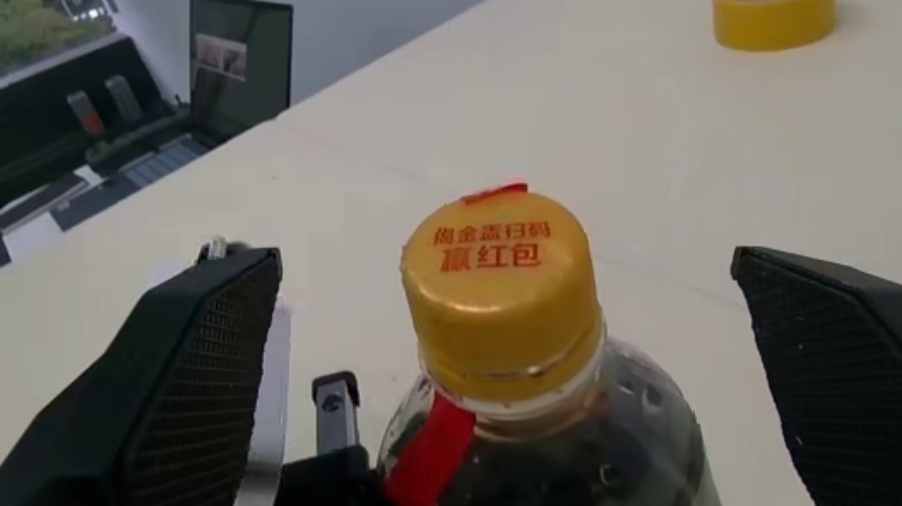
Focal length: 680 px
1. If this photo were flipped horizontally, left to right, would the tape roll be on the left or right side of the bottle at pixel (540, 443)?
Left.
2. Would you advise leaving a smaller empty area for the yellow cap at pixel (498, 274) than for the tape roll on a desk?
Yes.
3. If a detector's box for the yellow cap at pixel (498, 274) landed squarely on the tape roll, is the box displaced to the left or right of where it belongs?
Right.
4. Is `depth(the tape roll) - depth(the yellow cap at pixel (498, 274))` positive or negative?
Positive.
5. Scanned at equal distance, which of the tape roll or the yellow cap at pixel (498, 274) would fill fewer pixels of a time-of-flight sensor's image?
The yellow cap.
6. Cutting a taut straight cable from the camera to each object, which object, the tape roll or the bottle at pixel (540, 443), gets the longer cable?
The tape roll.
